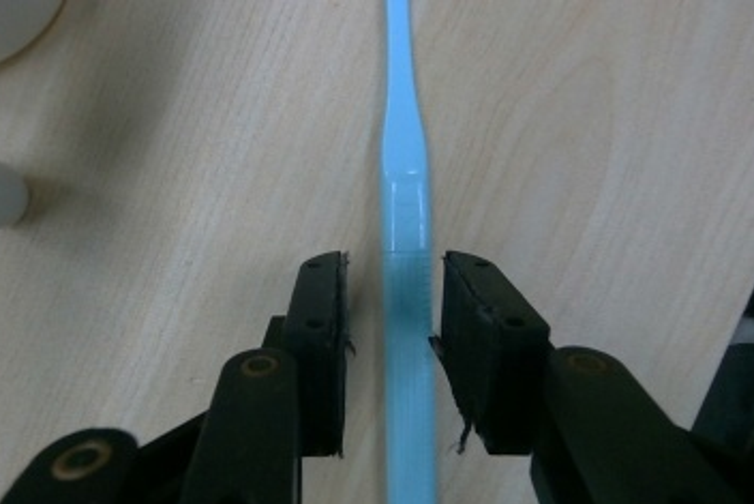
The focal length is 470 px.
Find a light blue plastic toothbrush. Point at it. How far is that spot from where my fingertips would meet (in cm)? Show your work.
Where the fingertips would meet: at (397, 288), depth ≈ 11.4 cm
Light blue plastic toothbrush: at (403, 159), depth ≈ 11.6 cm
Forward = object depth - fingertip depth = 11.6 - 11.4 = 0.2 cm
Right of the fingertips ≈ 0.2 cm
Down from the fingertips ≈ -3.2 cm
Distance = √(forward² + right² + down²) = √(0.2² + 0.2² + (-3.2)²) = 3.2 cm
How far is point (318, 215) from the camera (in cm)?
12.1
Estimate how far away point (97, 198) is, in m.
0.119
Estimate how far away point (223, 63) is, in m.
0.118
